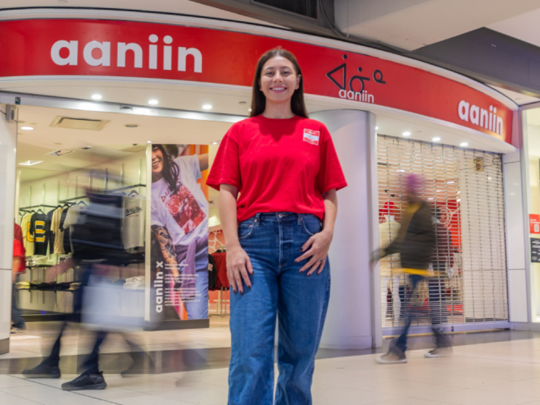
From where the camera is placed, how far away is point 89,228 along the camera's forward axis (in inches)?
148

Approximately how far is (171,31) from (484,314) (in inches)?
238

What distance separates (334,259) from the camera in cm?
600

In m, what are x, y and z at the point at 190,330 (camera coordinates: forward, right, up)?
(7.60, -1.06, -1.71)

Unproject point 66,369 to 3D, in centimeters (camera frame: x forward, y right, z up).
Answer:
(440, -157, -129)

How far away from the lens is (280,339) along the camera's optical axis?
184 centimetres

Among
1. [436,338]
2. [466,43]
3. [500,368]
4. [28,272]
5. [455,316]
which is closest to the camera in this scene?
[500,368]

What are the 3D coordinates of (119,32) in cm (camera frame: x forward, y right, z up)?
(509, -134, 152)

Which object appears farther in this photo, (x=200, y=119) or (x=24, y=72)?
(x=200, y=119)

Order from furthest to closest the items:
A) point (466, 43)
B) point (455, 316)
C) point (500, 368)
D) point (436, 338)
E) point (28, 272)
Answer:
point (28, 272) > point (455, 316) > point (466, 43) > point (436, 338) > point (500, 368)

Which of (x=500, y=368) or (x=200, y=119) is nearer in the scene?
(x=500, y=368)

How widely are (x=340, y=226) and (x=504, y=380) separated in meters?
2.43

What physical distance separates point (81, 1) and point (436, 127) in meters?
4.28

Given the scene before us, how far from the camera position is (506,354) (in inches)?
217

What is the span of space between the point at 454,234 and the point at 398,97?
2.84 metres

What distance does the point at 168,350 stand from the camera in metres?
5.63

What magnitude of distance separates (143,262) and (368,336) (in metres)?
3.25

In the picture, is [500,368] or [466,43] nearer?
[500,368]

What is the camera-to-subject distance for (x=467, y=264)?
831cm

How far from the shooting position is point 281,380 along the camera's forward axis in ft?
5.97

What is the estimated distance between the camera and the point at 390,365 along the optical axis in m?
4.67

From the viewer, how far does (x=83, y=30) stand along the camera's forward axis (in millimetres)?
5031

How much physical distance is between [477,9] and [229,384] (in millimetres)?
4564
